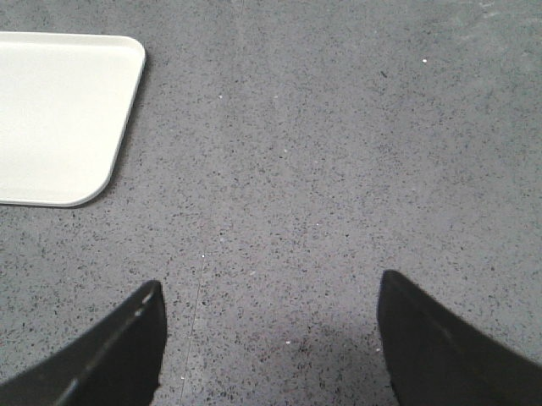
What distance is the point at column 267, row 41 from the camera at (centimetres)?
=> 49.0 cm or so.
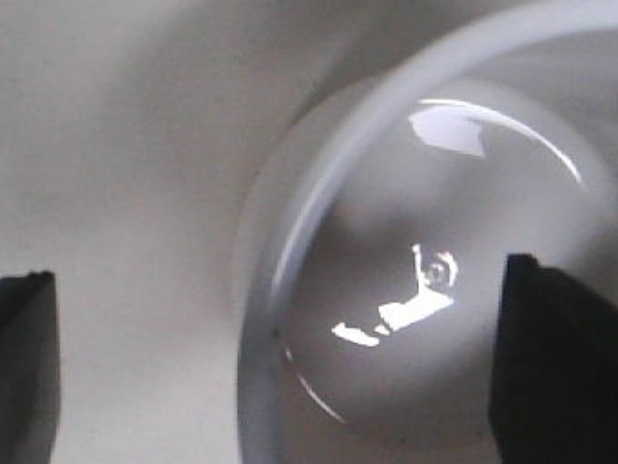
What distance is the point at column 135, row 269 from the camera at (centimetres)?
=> 18.3 cm or so.
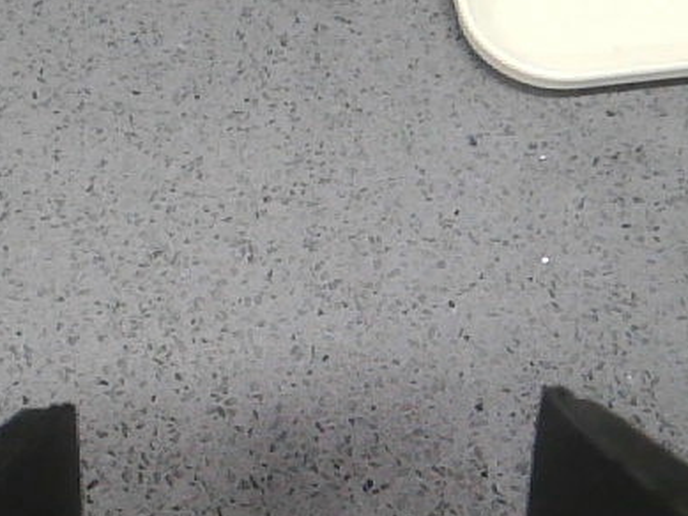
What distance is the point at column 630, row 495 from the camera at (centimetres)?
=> 9.1 cm or so.
